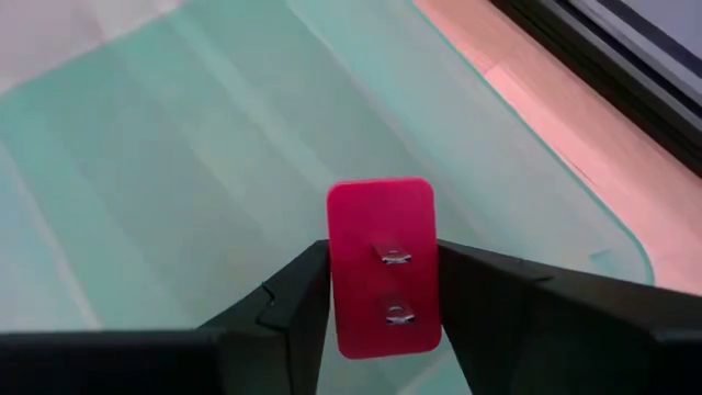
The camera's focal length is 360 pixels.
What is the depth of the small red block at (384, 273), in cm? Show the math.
Actual span ≈ 4.8 cm
Endpoints: (378, 180), (390, 356)
Span in pixels = √((390 − 378)² + (356 − 180)²) = 176 px
Distance = focal length × actual span / span in pixels = 360 × 4.8 / 176 = 9.8 cm
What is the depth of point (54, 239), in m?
0.17
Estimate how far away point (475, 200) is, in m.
0.18
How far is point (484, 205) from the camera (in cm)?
18.3
